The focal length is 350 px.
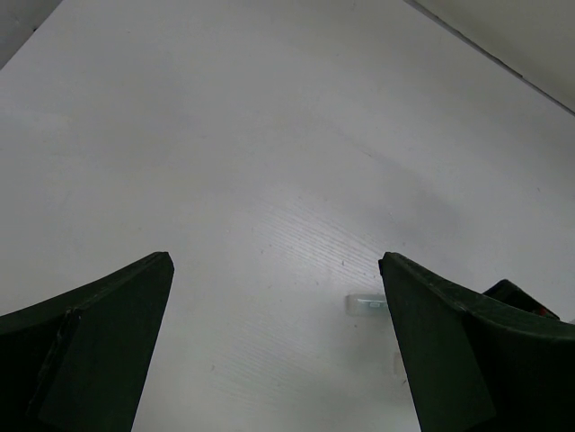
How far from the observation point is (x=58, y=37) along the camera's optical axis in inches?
14.63

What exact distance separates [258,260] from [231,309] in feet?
0.192

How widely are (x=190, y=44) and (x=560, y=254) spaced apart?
1.938 feet

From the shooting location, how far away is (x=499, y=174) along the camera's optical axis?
514 mm

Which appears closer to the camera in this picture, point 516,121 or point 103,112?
point 103,112

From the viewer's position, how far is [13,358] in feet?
0.214

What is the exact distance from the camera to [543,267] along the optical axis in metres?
0.502

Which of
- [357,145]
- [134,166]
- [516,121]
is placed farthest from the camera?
[516,121]

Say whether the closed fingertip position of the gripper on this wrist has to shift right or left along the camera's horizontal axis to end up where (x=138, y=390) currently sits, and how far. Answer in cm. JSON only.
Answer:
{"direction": "left", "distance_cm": 4.6}

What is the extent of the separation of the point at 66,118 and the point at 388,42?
1.399 feet

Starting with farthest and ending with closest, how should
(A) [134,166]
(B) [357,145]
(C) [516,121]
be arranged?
(C) [516,121] > (B) [357,145] > (A) [134,166]

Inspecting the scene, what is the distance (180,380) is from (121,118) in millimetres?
276

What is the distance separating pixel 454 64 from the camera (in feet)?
1.748

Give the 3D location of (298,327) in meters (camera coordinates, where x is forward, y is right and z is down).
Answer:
(0.383, 0.010, 0.115)

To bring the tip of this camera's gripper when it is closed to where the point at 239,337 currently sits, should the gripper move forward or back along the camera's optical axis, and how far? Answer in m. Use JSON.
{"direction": "forward", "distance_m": 0.214}

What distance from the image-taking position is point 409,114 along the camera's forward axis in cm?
48.7

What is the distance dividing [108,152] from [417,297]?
0.352 m

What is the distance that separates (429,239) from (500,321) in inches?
15.90

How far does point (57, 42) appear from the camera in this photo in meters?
0.370

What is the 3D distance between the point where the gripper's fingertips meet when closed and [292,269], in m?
0.247

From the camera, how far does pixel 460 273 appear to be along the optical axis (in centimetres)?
45.8

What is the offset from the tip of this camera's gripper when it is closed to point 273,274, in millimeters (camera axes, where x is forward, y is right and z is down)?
(237, -12, 43)

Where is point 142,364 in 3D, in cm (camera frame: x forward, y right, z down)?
(12.0, -5.1, 5.0)

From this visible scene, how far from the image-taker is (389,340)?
41.0 centimetres

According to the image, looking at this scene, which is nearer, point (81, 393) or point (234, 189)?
point (81, 393)

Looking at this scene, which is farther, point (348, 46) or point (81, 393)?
point (348, 46)

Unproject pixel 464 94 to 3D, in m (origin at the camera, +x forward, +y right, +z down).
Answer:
(0.527, 0.264, -0.192)
